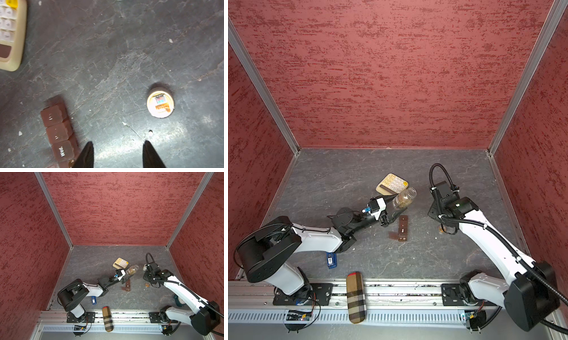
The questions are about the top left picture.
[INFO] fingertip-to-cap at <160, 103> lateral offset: Right 2.5 inches.
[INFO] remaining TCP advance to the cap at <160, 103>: 3.6 inches.
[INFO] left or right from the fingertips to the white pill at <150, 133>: Right.
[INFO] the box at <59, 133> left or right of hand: Left.
